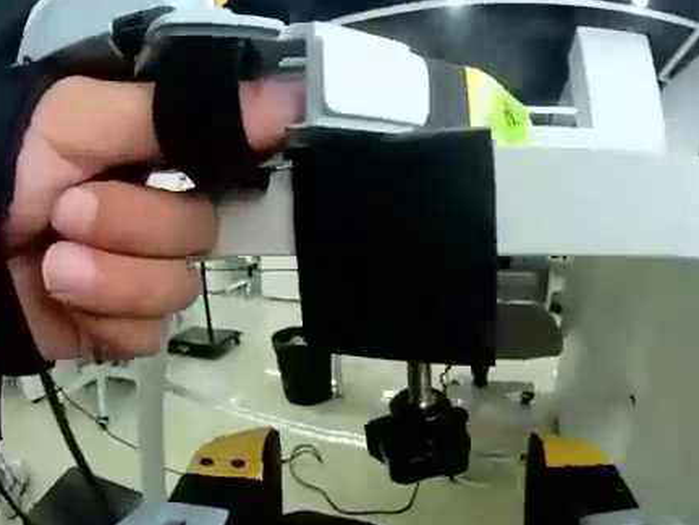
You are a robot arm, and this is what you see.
the surface at (238,469) distance from the surface at (345,409): 141 cm.
the surface at (552,216) vs the surface at (657,128) farther: The surface at (657,128).
dist the surface at (552,216) to the surface at (385,154): 4 cm.
extra depth of the surface at (345,409) over the surface at (384,46): 130 cm.
the surface at (238,469) depth (from camera): 8 cm.
distance camera to the surface at (334,132): 7 cm.
